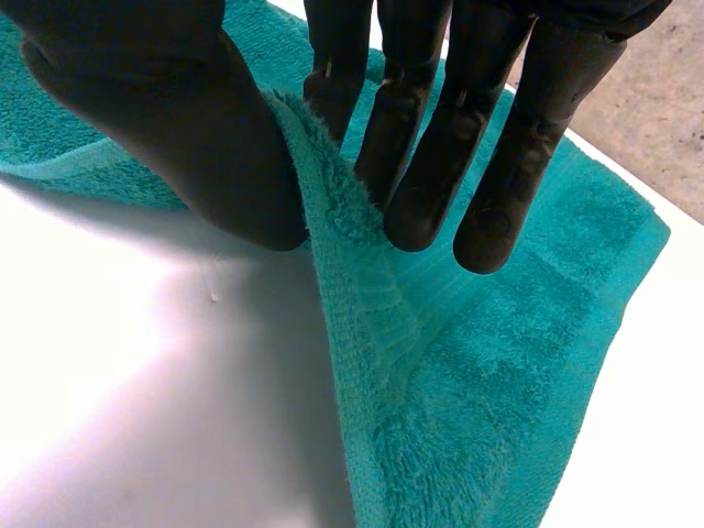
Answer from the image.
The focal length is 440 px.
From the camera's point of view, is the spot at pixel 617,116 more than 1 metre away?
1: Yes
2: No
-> 2: No
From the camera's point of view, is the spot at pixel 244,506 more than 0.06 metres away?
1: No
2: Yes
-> 2: Yes
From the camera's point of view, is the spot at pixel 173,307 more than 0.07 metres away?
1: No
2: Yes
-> 2: Yes
